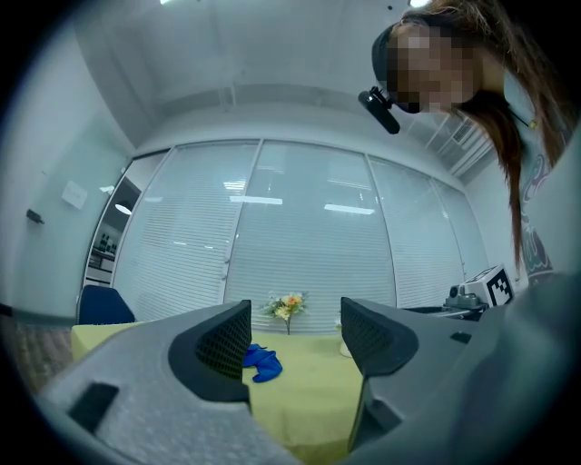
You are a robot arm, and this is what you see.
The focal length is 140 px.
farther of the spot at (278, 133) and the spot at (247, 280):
spot at (278, 133)
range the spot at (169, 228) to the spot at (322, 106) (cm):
242
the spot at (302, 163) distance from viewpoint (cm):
109
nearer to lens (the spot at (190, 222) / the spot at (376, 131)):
spot at (190, 222)
